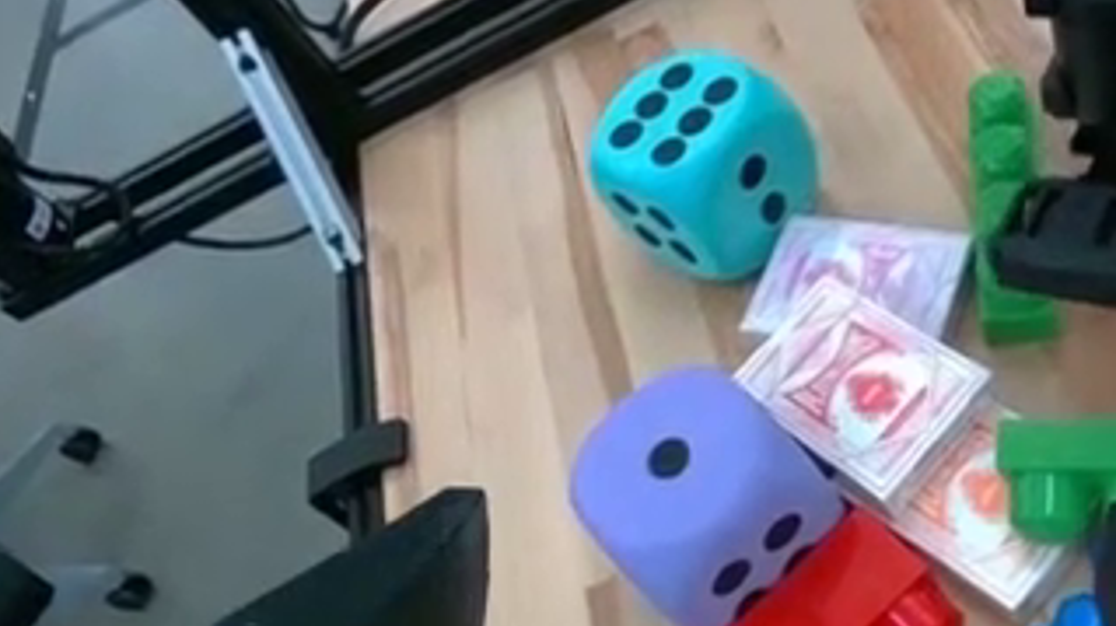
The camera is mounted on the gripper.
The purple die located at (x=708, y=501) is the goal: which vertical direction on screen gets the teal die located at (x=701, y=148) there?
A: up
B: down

B

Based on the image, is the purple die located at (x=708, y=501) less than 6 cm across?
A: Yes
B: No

B

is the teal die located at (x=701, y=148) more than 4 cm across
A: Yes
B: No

A

